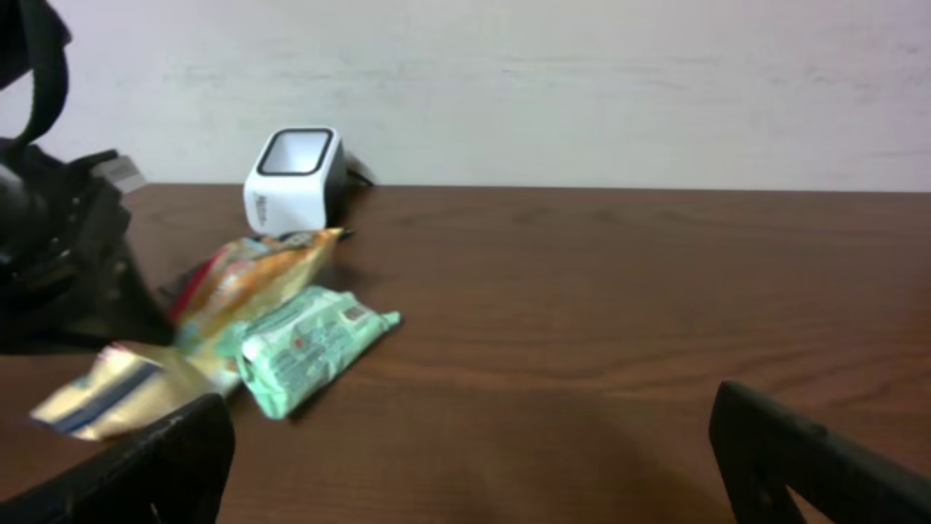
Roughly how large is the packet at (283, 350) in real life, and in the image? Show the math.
Physical span ≈ 9.8 cm
Opposite edges: (244, 381), (354, 297)
Span in the image = √((354 - 244)² + (381 - 297)²) = 138 px
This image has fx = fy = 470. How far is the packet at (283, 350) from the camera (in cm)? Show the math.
Depth = focal length · physical span / span in the image = 470 · 9.8 / 138 = 33.4 cm
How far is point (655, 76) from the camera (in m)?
0.53
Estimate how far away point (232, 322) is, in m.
0.31
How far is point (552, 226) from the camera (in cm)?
51.0
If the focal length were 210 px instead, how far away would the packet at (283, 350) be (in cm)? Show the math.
Depth = focal length · physical span / span in the image = 210 · 9.8 / 138 = 14.9 cm
